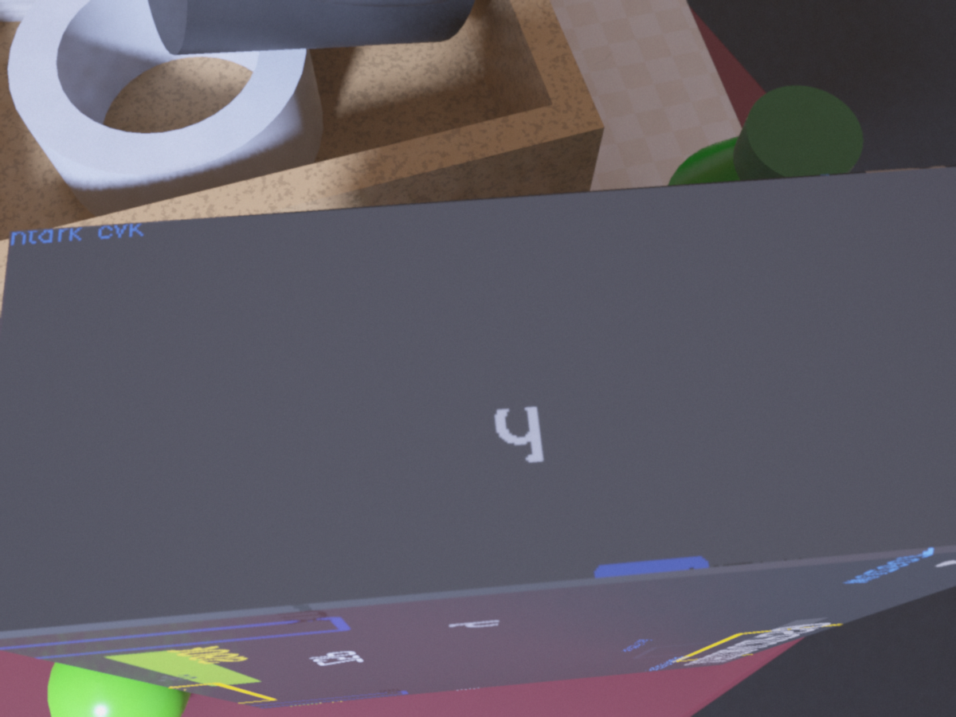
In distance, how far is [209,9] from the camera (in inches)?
11.62

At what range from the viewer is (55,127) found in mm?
343

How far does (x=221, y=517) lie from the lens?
0.132 meters

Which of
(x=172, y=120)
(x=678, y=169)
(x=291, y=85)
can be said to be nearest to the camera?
(x=678, y=169)

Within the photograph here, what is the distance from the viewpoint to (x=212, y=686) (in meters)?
0.221

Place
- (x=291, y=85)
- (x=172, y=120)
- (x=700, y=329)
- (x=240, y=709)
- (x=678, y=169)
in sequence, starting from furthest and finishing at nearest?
(x=172, y=120) → (x=291, y=85) → (x=240, y=709) → (x=678, y=169) → (x=700, y=329)

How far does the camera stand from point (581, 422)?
0.455 feet

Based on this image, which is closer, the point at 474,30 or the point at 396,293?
the point at 396,293

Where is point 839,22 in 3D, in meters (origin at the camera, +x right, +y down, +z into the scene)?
(0.553, -0.514, 1.447)

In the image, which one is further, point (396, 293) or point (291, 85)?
point (291, 85)

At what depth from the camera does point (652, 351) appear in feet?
0.470

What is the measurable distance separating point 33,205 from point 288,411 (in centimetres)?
29.9

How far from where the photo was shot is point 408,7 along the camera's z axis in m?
0.326

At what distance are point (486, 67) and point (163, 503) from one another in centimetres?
31.2

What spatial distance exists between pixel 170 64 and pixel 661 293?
335mm

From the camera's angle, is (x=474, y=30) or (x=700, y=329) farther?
(x=474, y=30)

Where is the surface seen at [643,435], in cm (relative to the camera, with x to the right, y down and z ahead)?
(2.4, 1.1, 13.8)

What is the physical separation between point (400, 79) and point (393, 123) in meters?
0.024

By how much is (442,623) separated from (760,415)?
0.198 ft

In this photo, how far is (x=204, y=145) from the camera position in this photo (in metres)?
0.341

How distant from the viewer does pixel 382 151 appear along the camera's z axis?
1.027 feet

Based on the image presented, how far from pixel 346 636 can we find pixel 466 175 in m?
0.196

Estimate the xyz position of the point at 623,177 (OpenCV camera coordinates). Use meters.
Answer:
(0.061, -0.077, 0.399)
